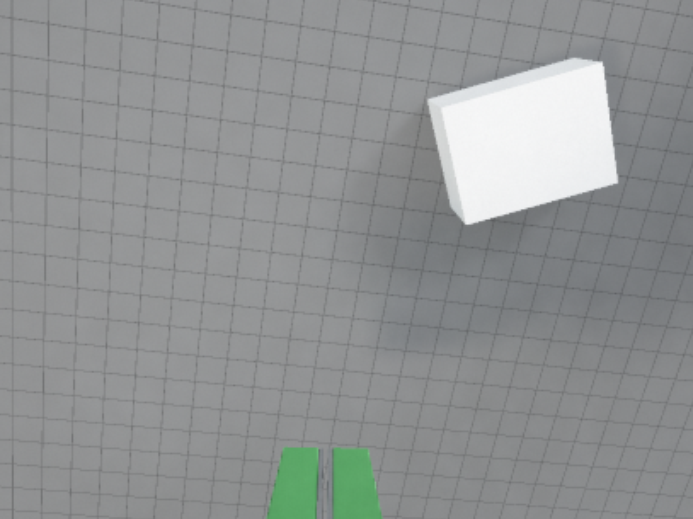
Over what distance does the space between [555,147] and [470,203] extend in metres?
0.025

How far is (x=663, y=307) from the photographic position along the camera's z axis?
204mm

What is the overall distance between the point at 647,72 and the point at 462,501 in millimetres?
146

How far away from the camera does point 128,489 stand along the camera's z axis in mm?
211

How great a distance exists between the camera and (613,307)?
202 millimetres

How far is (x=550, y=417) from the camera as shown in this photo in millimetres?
215

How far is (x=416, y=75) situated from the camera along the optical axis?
0.566ft

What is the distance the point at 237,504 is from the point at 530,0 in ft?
0.575

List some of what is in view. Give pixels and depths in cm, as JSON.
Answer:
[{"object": "block", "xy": [525, 140], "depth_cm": 16.4}]

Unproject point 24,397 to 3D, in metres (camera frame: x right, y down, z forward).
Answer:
(-0.096, 0.041, 0.196)

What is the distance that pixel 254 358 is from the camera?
0.198 m

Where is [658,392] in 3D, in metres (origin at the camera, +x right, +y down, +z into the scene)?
(0.100, 0.043, 0.215)

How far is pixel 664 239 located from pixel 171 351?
0.491ft

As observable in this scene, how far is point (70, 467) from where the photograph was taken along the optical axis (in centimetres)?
20.6

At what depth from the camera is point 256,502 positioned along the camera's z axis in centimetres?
21.7
